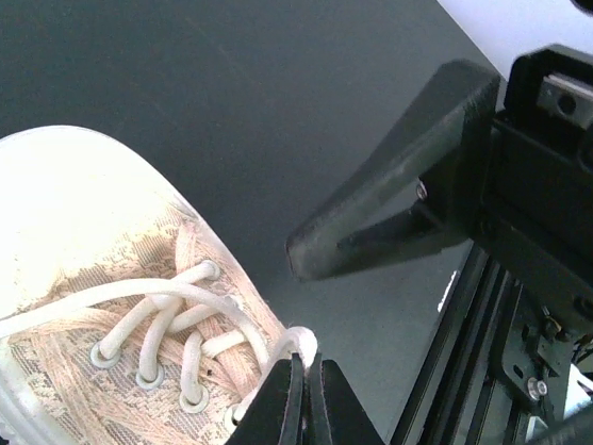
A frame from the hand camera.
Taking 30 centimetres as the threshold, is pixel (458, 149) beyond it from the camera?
No.
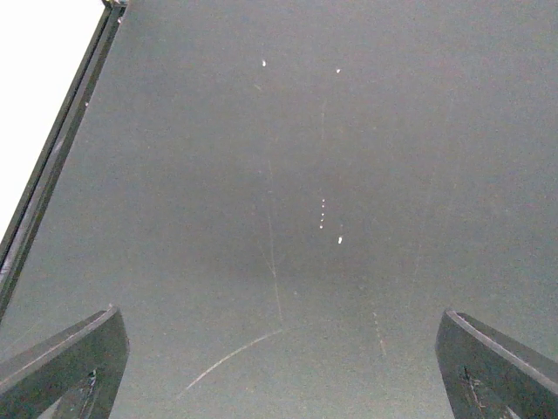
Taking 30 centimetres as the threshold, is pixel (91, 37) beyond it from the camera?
Yes.
